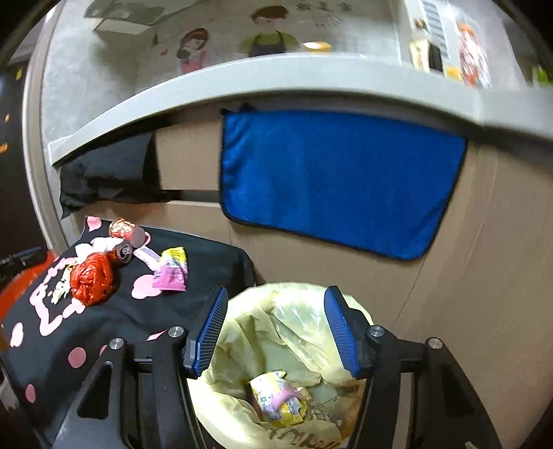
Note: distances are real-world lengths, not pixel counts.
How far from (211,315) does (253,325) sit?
0.210m

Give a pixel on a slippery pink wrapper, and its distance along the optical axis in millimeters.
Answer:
(171,273), 312 millimeters

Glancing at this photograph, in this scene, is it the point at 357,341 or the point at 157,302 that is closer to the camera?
the point at 357,341

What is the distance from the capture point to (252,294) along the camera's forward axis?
0.291m

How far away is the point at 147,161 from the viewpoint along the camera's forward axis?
34.2 cm

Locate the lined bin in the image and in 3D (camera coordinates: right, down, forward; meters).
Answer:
[304, 311], at (0.040, 0.107, 0.278)

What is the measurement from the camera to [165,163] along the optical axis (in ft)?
1.187

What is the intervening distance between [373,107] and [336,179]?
119mm

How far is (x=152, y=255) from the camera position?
380 millimetres

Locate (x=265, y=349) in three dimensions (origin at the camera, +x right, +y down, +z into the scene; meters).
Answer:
(-0.015, 0.176, 0.292)

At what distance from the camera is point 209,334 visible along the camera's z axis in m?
0.082

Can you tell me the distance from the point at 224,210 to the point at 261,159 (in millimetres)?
108

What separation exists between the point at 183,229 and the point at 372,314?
441 mm

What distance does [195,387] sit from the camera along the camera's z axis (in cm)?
17.2

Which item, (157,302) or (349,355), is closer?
(349,355)

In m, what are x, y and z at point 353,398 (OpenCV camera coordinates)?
(0.080, 0.171, 0.160)

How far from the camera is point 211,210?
0.381 meters

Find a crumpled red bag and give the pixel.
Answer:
(91, 279)

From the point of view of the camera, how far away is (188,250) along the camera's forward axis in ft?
1.303

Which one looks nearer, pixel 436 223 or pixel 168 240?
pixel 436 223
